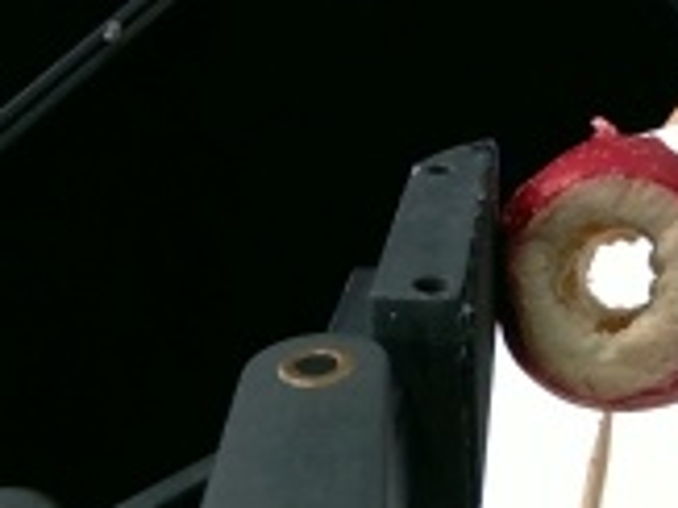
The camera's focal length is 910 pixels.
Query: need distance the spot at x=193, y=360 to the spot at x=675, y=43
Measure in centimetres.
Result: 94.9 centimetres
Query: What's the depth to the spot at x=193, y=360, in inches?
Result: 54.1 inches
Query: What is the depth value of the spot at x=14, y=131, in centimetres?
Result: 128.1 centimetres
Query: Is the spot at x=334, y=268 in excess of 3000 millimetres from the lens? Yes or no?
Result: no
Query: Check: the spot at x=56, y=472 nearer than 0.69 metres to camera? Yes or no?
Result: no
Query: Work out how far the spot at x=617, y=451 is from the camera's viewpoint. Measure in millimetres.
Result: 362 millimetres
